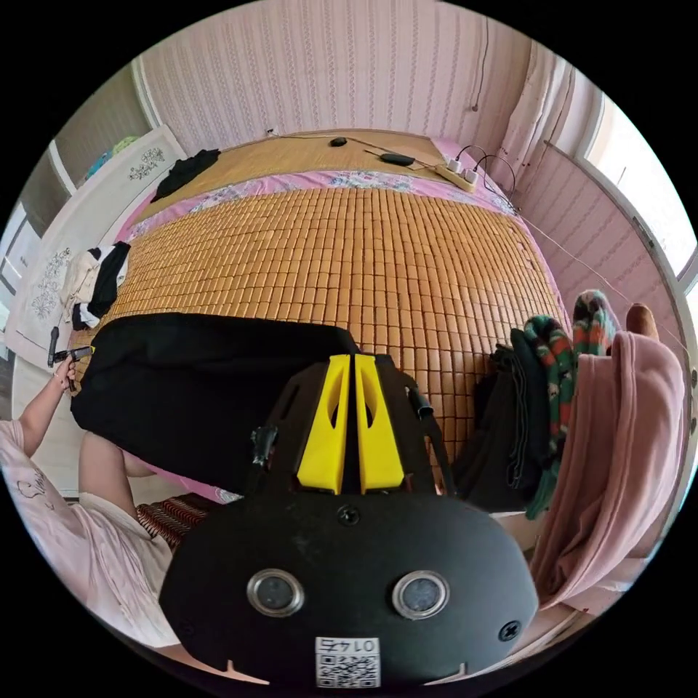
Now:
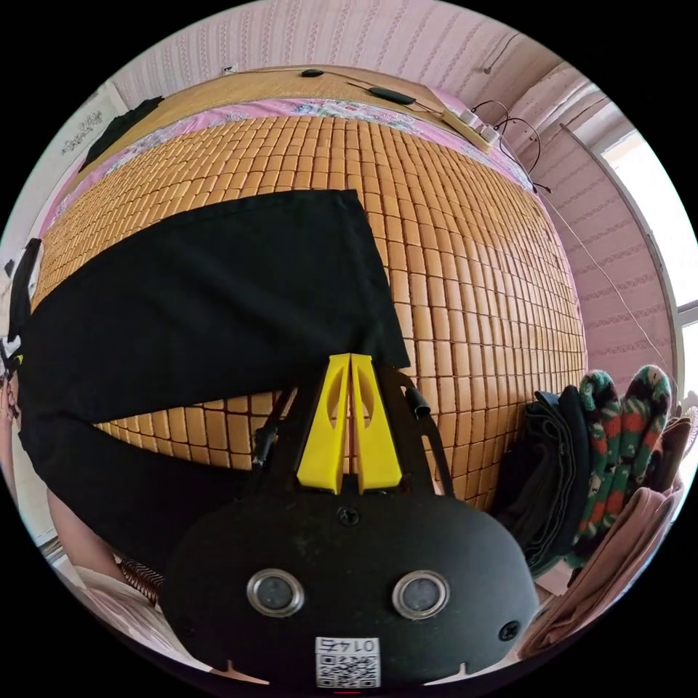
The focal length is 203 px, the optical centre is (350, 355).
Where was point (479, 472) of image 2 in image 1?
[454, 398]
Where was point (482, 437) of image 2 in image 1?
[451, 370]
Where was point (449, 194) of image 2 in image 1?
[428, 232]
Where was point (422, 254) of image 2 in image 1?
[405, 269]
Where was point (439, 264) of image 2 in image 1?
[415, 273]
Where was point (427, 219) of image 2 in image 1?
[410, 250]
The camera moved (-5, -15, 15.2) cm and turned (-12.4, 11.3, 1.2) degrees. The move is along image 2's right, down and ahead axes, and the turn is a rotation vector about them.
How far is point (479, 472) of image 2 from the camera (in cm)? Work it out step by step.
Same point in image 1: (454, 398)
Lens distortion: too large to triangulate
Estimated depth: about 19.9 cm
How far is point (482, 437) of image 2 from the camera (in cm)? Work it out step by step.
Same point in image 1: (451, 370)
Lens distortion: too large to triangulate
Estimated depth: about 20.3 cm
